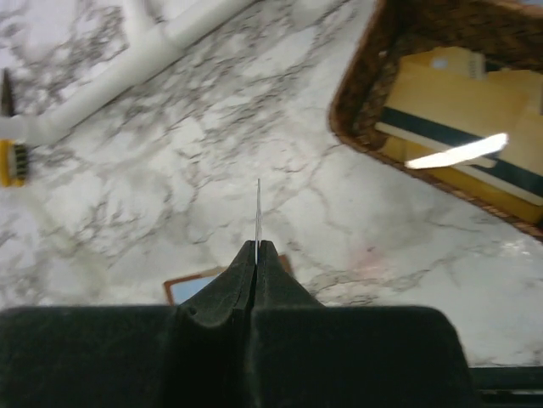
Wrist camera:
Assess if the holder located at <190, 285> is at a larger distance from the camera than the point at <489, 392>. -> Yes
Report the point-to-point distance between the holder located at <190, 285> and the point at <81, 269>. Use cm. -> 19.2
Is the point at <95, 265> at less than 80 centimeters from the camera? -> Yes
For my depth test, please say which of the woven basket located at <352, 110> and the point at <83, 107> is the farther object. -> point at <83, 107>
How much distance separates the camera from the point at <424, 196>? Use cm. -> 25.8
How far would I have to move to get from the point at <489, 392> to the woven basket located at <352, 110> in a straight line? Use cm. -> 24.0
